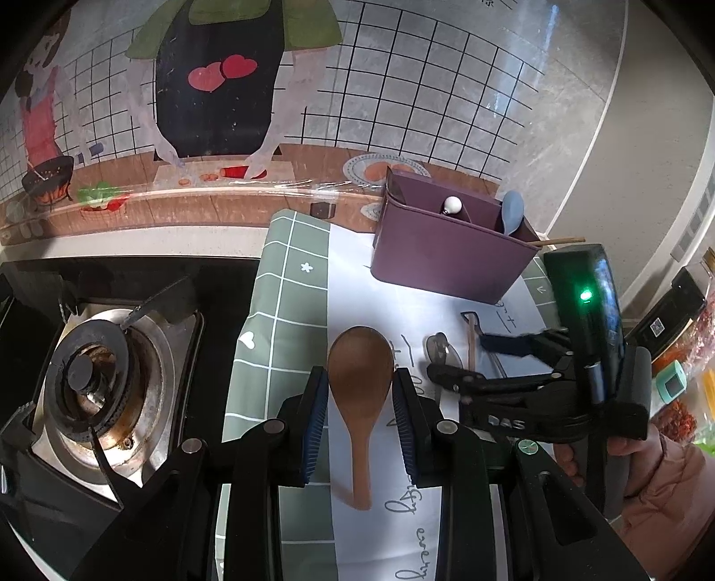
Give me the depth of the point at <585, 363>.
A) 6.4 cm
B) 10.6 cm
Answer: B)
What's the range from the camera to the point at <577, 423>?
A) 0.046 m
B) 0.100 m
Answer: B)
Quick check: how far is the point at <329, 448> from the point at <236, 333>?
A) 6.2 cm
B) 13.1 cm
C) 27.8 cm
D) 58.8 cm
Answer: B)
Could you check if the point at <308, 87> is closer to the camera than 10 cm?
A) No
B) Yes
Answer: A)
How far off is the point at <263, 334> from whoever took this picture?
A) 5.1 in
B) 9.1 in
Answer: B)
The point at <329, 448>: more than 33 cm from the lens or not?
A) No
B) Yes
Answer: A)
